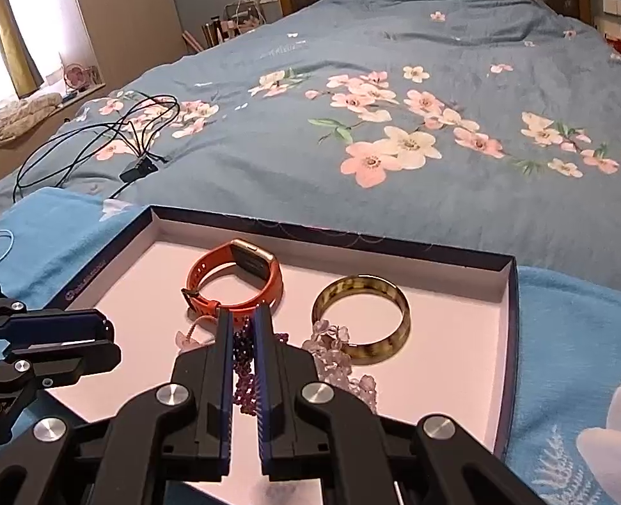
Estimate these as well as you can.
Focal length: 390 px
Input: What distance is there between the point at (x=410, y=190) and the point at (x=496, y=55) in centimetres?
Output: 82.4cm.
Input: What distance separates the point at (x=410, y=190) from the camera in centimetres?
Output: 45.6cm.
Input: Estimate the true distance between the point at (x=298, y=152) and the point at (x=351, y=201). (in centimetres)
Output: 11.5cm.
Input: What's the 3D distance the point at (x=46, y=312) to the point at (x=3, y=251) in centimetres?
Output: 28.3cm.
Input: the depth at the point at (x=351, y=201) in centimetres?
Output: 46.1cm.
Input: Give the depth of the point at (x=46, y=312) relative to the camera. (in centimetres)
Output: 16.7cm.
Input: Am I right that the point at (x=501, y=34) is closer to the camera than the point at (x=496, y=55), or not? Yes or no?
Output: No.
